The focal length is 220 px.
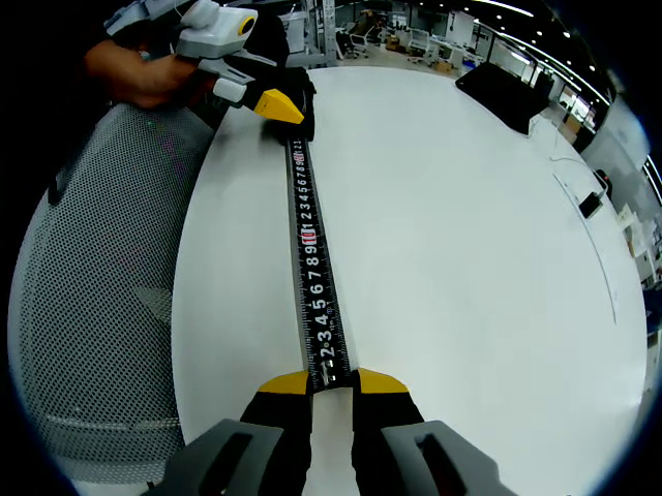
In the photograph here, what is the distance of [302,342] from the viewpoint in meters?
0.136

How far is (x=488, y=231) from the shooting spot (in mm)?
166

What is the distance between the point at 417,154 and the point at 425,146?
0.080 ft

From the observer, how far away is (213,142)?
25.1 centimetres

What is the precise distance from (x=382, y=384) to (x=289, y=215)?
0.473 feet

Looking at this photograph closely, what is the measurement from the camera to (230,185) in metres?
0.203

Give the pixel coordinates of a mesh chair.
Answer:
[94, 300]

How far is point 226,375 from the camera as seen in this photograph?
12.6 cm

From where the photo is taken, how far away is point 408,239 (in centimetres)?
16.5

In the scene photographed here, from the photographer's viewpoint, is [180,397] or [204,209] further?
[204,209]

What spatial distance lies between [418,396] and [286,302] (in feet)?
0.368

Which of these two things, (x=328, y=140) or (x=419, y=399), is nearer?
(x=419, y=399)

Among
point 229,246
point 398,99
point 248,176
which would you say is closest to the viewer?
point 229,246

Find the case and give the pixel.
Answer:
(307, 117)

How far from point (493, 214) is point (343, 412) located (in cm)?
21.9

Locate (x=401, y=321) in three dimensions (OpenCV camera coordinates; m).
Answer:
(0.047, 0.041, 0.139)

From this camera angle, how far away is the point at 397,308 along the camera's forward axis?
0.143 meters

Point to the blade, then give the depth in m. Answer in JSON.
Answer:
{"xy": [308, 249], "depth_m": 0.146}

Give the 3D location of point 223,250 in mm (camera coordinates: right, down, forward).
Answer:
(-92, -9, 168)

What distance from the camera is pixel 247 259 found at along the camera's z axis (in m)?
0.163
